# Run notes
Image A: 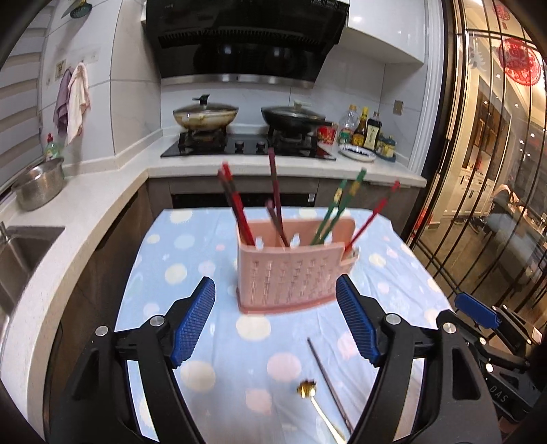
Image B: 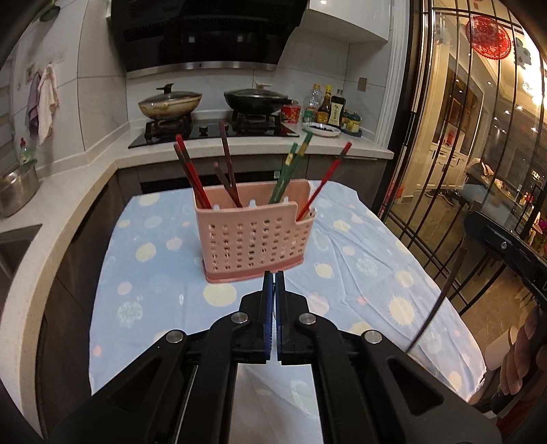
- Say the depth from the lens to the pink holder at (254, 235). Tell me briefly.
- 298 mm from the camera.
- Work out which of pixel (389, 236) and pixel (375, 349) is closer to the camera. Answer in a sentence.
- Pixel (375, 349) is the nearer one.
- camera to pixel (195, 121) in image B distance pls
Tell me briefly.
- About 1040 mm from the camera.
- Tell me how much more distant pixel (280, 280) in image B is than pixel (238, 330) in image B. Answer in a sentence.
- That's about 41 mm.
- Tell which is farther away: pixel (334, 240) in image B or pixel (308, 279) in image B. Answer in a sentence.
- Pixel (334, 240) in image B is farther.
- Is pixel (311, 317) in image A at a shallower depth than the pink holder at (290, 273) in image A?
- no
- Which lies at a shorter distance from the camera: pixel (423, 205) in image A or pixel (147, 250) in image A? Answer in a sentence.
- Pixel (147, 250) in image A is closest.
